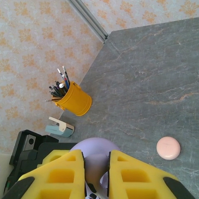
[request] How far do I need to slide sideways to line up with the closed pink case @ column 168, row 147? Use centimetres. Positive means right.
[reply] 15.0
[request] How far does the TCP still need to travel forward to reach the level of the closed pink case @ column 168, row 147? Use centimetres.
[reply] 19.6
